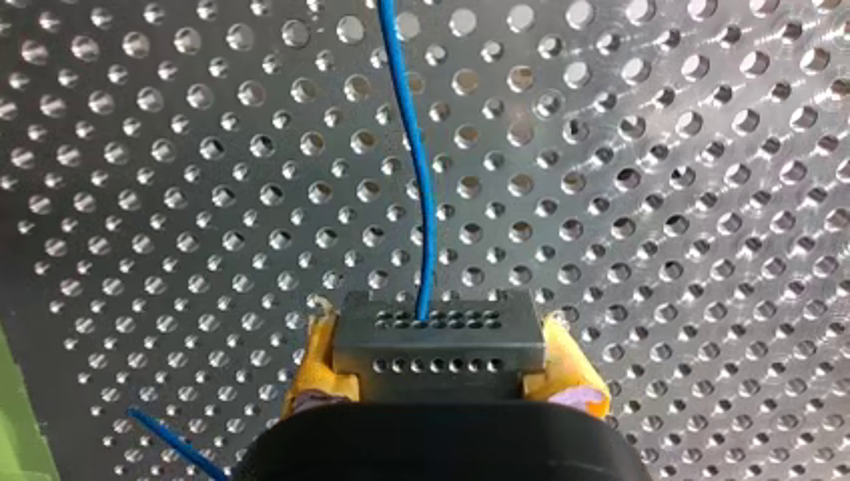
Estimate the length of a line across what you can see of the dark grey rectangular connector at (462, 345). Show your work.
True size ≈ 4.2 cm
Endpoints: (333, 347), (544, 345)
Size in the image = √((544 - 333)² + (347 - 345)²) = 211 px
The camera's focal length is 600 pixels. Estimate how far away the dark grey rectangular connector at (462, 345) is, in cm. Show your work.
Distance = focal length × true size / size in the image = 600 × 4.2 / 211 = 11.9 cm
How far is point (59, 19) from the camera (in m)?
0.221
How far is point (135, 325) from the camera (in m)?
0.279
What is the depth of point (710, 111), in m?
0.219
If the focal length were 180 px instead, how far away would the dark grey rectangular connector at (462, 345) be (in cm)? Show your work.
Distance = focal length × true size / size in the image = 180 × 4.2 / 211 = 3.6 cm
